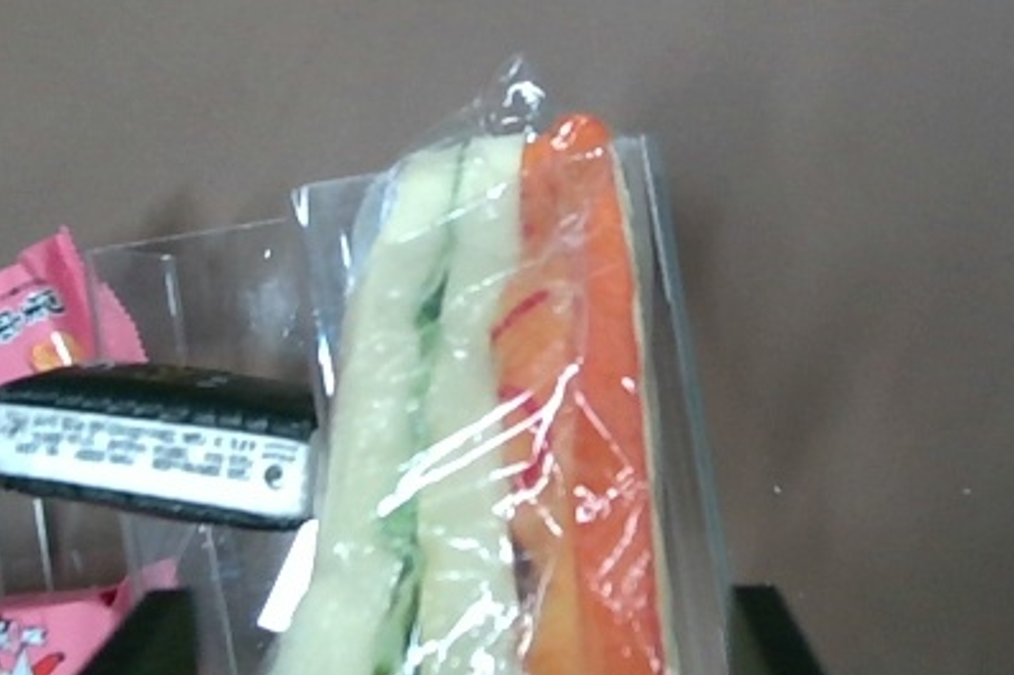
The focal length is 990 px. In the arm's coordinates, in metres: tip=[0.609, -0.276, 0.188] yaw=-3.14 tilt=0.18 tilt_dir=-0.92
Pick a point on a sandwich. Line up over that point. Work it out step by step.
Sandwich: at (485, 543)
Where the gripper would land: (471, 603)
Gap right in the image ≈ 0.007 m
Gap up in the image ≈ 0.016 m
Image right, in the arm's axes = (cos(yaw), sin(yaw)) = (cos(-3.14), sin(-3.14)) = (-1.000, -0.002)
Image up, in the arm's axes = (-sin(yaw), cos(yaw)) = (0.002, -1.000)
Move = gap right · image right + gap up · image up = 0.007 · (-1.000, -0.002) + 0.016 · (0.002, -1.000) = (-0.007, -0.016) m
Target = tip + move = (0.609, -0.276) + (-0.007, -0.016) = (0.602, -0.292) m
Distance to move = √((-0.007)² + (-0.016)²) = 0.017 m
Already lined up (within 0.02 m)? 0.017 < 0.02, so yes
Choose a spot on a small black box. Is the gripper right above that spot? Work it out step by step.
Small black box: at (151, 441)
Where the gripper would land: (471, 603)
Gap right in the image ≈ -0.082 m
Gap up in the image ≈ 0.017 m
Image right, in the arm's axes = (cos(yaw), sin(yaw)) = (cos(-3.14), sin(-3.14)) = (-1.000, -0.002)
Image up, in the arm's axes = (-sin(yaw), cos(yaw)) = (0.002, -1.000)
Move = gap right · image right + gap up · image up = -0.082 · (-1.000, -0.002) + 0.017 · (0.002, -1.000) = (0.082, -0.017) m
Target = tip + move = (0.609, -0.276) + (0.082, -0.017) = (0.691, -0.293) m
Distance to move = √(0.082² + (-0.017)²) = 0.084 m
Lined up (within 0.02 m)? 0.084 ≥ 0.02, so no
